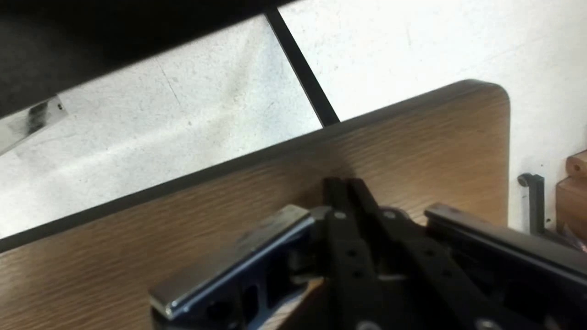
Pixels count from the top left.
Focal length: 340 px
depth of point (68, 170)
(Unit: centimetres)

80.4 cm

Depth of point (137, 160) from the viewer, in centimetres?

82.8 cm

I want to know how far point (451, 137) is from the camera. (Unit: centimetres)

17.8 cm

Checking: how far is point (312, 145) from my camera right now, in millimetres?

163 mm

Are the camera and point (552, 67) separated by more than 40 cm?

Yep

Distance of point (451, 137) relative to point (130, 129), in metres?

0.782 m

